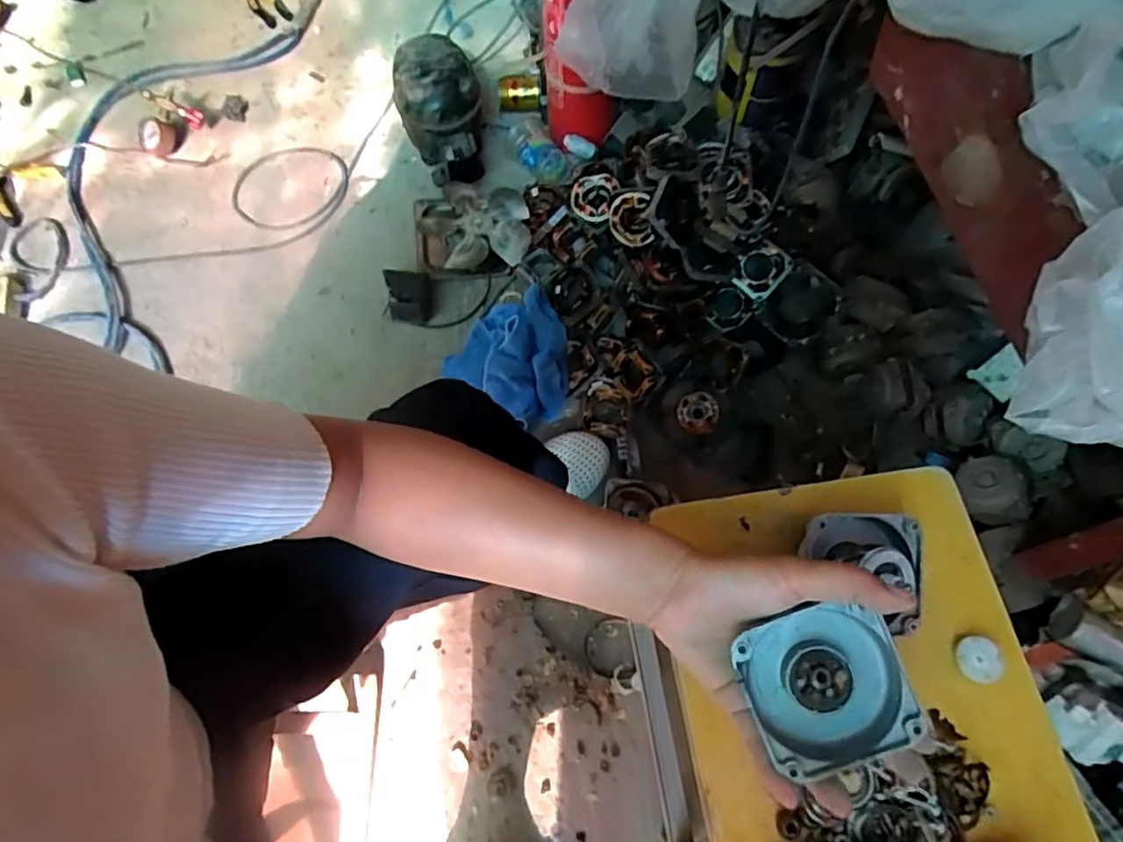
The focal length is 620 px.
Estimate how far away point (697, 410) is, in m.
0.926
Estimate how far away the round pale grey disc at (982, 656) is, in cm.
41.2
